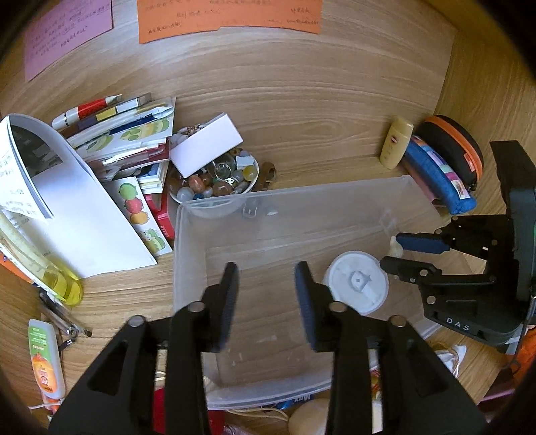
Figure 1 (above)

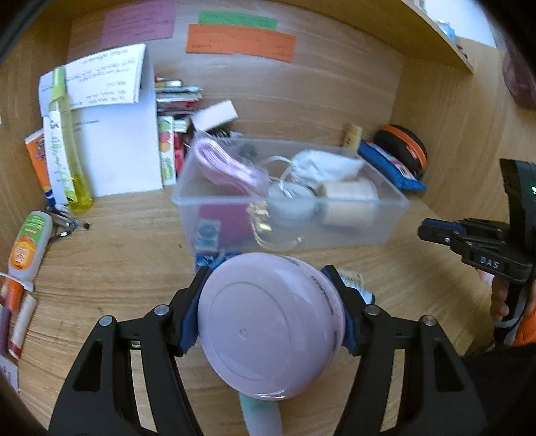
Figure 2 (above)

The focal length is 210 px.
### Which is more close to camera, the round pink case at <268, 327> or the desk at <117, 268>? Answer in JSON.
{"answer": "round pink case"}

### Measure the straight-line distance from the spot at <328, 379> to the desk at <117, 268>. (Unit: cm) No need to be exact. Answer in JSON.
{"answer_cm": 22}

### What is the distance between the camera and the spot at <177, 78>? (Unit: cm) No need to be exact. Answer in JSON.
{"answer_cm": 29}

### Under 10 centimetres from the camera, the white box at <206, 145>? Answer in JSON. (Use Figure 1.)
{"answer": false}

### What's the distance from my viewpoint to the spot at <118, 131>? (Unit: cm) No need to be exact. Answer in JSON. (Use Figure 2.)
{"answer_cm": 21}

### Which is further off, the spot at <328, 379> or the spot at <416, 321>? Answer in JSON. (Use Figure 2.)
{"answer": "spot at <328, 379>"}

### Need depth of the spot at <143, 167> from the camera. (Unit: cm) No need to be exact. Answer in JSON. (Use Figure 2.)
{"answer_cm": 26}

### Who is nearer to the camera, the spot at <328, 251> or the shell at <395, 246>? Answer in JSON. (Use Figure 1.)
{"answer": "shell at <395, 246>"}

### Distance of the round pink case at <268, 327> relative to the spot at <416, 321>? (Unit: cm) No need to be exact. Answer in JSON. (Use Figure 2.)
{"answer_cm": 6}

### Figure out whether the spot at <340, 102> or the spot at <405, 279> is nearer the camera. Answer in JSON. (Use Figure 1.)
{"answer": "spot at <405, 279>"}

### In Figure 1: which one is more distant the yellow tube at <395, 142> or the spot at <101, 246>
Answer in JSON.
{"answer": "yellow tube at <395, 142>"}

